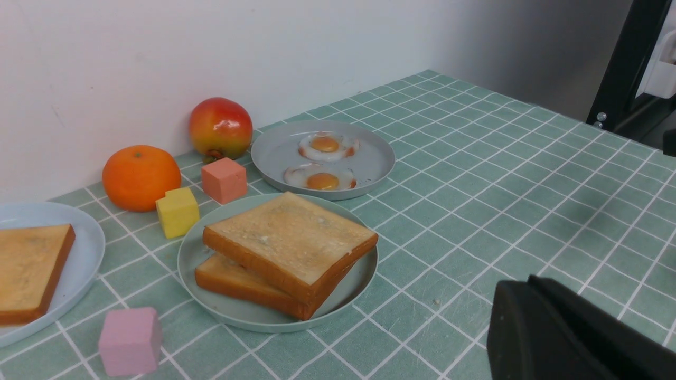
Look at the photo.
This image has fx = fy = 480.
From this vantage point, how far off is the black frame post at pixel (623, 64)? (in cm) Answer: 77.2 centimetres
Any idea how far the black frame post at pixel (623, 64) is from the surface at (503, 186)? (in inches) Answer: 13.8 inches
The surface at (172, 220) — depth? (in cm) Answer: 47.0 centimetres
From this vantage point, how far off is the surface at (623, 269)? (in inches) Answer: 19.2 inches
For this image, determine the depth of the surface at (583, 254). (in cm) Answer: 50.7 centimetres
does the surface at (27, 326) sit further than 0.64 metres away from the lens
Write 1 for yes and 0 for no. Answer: 0
